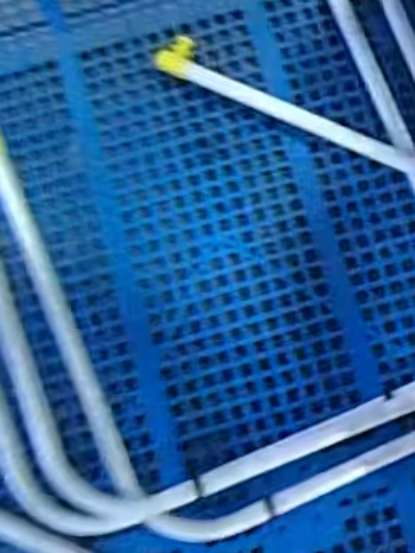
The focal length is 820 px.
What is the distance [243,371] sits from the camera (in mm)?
748

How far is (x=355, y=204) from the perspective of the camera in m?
0.770

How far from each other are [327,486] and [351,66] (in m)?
0.404

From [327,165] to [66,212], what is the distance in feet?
0.827

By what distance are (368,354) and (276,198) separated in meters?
0.171

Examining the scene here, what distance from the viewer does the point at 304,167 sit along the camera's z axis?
0.785 metres

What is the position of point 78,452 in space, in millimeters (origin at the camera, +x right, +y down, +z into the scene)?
(-112, 155, 743)

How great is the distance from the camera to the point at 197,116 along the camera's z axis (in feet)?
2.637

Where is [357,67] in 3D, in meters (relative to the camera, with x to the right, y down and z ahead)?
(0.148, -0.206, 0.802)

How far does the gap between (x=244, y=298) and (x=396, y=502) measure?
8.90 inches

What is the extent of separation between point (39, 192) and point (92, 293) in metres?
0.111

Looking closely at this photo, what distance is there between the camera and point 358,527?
703 mm

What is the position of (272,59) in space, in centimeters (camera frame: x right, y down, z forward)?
(6.5, -21.5, 81.3)

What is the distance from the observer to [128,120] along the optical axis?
81.0 cm

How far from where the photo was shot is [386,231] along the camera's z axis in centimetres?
76.5

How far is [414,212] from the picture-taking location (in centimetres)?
76.6

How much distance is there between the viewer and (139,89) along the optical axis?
81.7 cm

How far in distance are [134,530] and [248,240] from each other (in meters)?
0.276
